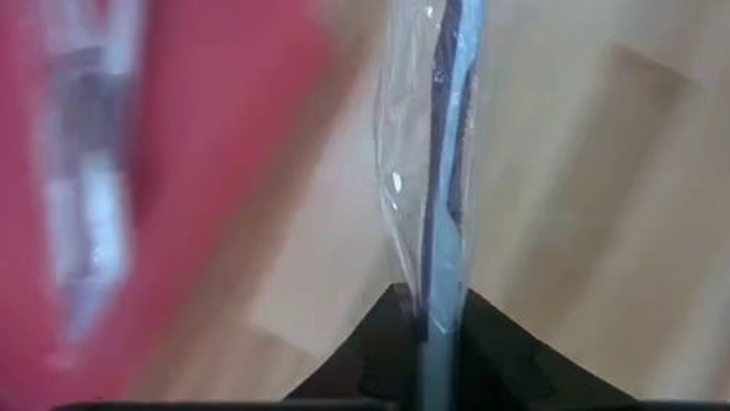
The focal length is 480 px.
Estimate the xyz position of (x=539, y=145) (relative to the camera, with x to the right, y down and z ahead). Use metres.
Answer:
(0.078, -0.027, 0.211)

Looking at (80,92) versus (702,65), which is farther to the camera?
(80,92)

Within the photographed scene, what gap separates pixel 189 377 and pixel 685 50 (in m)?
0.27

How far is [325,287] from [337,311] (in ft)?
0.04

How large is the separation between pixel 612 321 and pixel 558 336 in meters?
0.02

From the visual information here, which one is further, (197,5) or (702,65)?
(197,5)

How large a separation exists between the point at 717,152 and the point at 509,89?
0.306 feet

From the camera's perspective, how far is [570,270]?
0.678 ft

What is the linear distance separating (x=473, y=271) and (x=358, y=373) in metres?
0.16

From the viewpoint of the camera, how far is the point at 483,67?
0.22 m

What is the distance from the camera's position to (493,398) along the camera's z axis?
0.214 feet

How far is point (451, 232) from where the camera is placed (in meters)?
0.10

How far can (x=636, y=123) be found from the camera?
20.4 centimetres

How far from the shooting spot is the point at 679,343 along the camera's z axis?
0.649 ft

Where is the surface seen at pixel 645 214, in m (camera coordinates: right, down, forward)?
(0.123, 0.004, 0.202)

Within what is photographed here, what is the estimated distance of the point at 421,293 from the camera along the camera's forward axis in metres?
0.09

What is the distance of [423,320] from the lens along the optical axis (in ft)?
0.29

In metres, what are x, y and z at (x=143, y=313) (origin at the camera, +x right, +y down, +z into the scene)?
(-0.109, 0.053, 0.237)

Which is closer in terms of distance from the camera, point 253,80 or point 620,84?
point 620,84

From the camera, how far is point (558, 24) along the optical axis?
0.21 m
